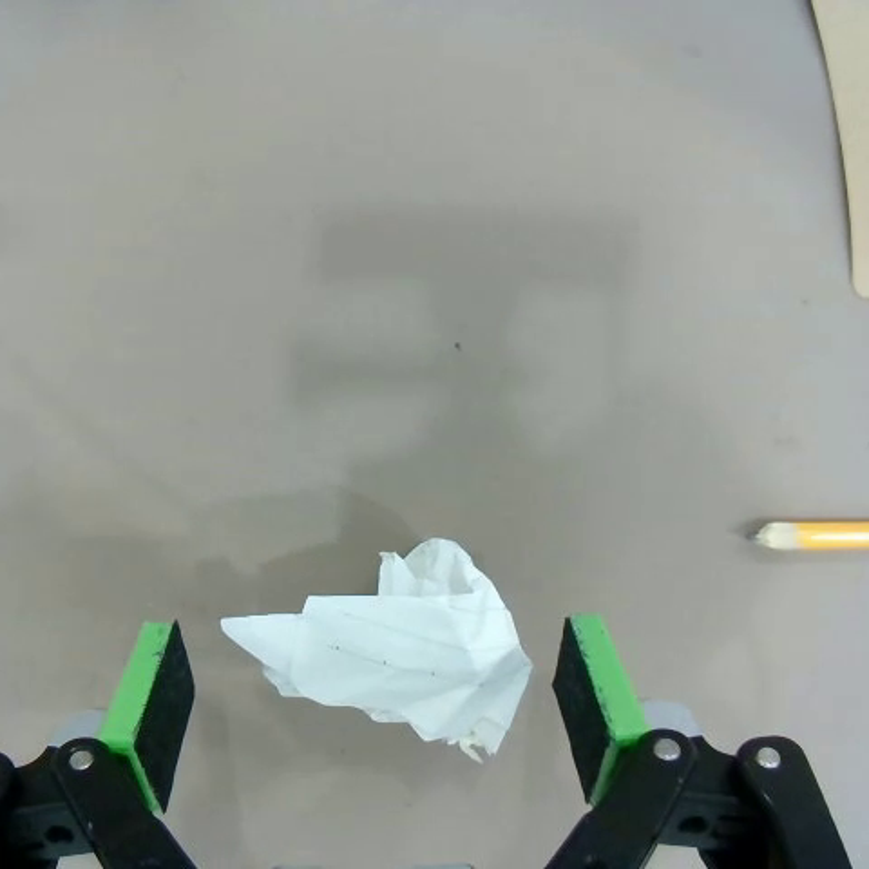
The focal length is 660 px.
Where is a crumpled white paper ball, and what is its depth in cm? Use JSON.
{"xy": [395, 652], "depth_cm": 12.3}
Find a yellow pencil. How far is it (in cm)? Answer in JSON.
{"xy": [864, 534], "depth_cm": 15.4}
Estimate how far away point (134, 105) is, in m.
0.15
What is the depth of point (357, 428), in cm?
16.2
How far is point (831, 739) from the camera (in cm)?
16.7
